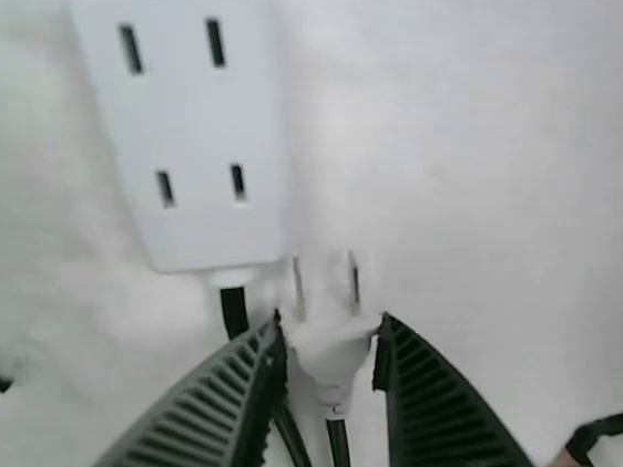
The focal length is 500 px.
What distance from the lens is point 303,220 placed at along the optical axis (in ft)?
0.379

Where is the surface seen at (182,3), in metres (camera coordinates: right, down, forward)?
(-0.020, -0.036, 0.080)

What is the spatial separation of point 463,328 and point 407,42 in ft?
0.268

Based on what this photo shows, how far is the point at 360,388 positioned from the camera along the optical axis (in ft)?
0.490

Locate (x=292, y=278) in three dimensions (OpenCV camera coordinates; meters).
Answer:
(-0.005, 0.011, 0.123)

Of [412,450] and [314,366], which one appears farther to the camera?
[314,366]

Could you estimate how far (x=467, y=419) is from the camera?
92mm

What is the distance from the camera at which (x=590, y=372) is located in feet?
0.519

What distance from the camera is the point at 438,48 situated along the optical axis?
0.099 meters

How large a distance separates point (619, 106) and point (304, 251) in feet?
0.253

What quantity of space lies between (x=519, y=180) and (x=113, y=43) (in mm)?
90

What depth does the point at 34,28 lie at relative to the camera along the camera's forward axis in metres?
0.087

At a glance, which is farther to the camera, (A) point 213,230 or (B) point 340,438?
(B) point 340,438

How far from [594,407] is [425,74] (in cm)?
13.3

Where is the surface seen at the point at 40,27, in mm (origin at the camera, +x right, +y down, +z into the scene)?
(-46, -35, 87)

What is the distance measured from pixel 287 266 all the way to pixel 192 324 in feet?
0.096

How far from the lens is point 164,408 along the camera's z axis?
3.73 inches

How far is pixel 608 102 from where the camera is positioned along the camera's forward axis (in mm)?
110

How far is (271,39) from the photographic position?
0.085 meters

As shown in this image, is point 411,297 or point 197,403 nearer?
point 197,403

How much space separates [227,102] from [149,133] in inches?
0.59
